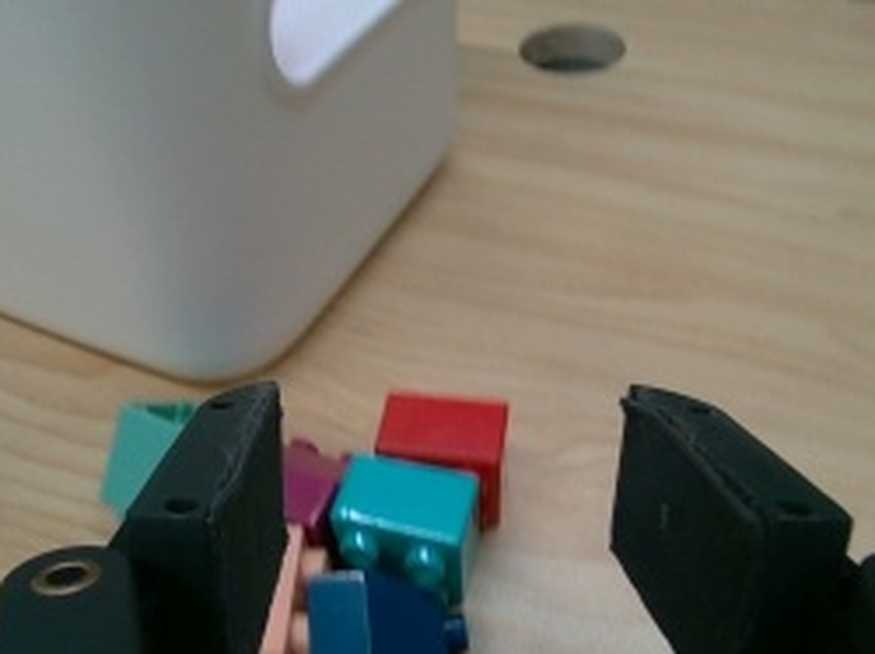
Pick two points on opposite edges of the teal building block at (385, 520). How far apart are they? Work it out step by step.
Real size ≈ 3.3 cm
Edges: (333, 507), (472, 542)
Size in the image = sqrt((472 - 333)^2 + (542 - 507)^2) = 143 px
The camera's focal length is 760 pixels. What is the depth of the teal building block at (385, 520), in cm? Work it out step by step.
Depth = focal length * real size / size in the image = 760 * 3.3 / 143 = 17.5 cm
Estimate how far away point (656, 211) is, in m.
0.282
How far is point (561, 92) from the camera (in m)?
0.338
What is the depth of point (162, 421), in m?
0.201
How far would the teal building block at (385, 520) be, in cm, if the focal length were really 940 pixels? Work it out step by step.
Depth = focal length * real size / size in the image = 940 * 3.3 / 143 = 21.7 cm
